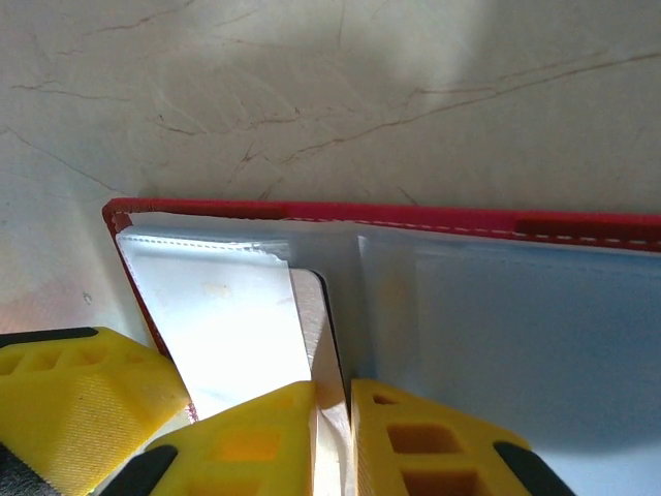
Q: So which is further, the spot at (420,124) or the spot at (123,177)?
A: The spot at (123,177) is further away.
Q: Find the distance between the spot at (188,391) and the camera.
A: That's 11.9 cm.
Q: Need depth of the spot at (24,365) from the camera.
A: Approximately 11.9 cm.
